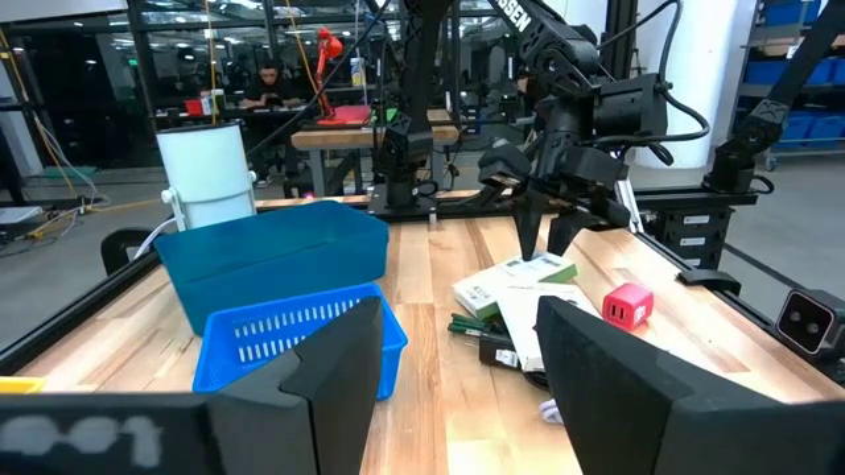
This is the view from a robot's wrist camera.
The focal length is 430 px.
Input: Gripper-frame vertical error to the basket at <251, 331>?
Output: 15.6 cm down
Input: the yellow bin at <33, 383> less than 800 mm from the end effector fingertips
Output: yes
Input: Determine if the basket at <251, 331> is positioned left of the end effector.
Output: yes
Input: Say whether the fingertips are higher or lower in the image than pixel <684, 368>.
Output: higher
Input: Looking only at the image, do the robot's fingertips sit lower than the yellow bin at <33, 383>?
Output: no
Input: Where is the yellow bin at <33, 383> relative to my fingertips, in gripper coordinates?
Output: 29.0 cm to the left, 14.2 cm down, 15.2 cm forward
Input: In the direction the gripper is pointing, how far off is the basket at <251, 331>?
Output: around 24.2 cm
